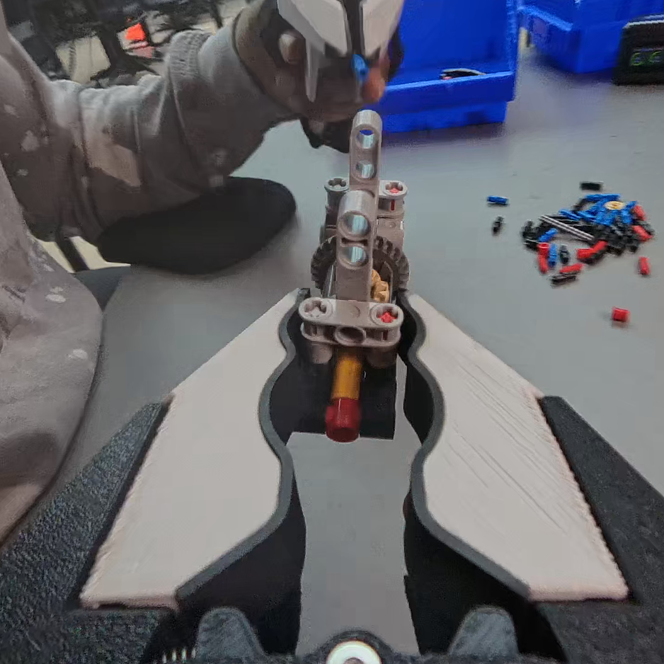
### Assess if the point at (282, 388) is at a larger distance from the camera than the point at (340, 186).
no

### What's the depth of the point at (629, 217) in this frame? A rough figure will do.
approx. 35 cm

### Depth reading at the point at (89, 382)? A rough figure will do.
approx. 32 cm

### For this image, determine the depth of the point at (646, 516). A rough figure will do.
approx. 7 cm

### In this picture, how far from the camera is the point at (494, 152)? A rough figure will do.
approx. 49 cm

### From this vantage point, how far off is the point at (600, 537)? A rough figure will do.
approx. 7 cm

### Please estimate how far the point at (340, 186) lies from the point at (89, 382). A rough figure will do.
approx. 24 cm

